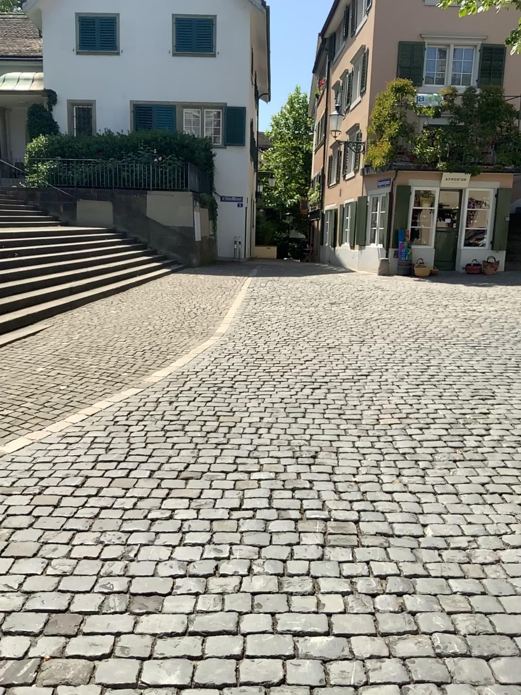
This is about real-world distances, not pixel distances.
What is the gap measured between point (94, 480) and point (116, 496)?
0.86 feet

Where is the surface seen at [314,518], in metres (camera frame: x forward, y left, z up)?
(3.15, -0.29, -0.94)

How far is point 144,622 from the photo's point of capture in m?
2.34

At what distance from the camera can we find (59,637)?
2.24 metres

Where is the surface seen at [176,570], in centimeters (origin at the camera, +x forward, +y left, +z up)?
(269, 40, -104)

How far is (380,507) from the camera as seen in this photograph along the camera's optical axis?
10.7ft

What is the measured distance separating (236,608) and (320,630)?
0.37 meters

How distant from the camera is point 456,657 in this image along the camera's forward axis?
84.7 inches

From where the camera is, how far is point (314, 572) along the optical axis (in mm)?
2664

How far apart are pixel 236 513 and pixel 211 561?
1.52ft

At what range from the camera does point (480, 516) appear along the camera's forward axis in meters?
3.18

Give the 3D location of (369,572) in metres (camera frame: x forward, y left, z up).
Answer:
(2.67, -0.50, -1.05)

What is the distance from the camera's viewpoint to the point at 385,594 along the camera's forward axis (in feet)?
8.25

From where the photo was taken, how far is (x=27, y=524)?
310 centimetres

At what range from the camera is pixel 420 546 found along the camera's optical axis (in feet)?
9.50
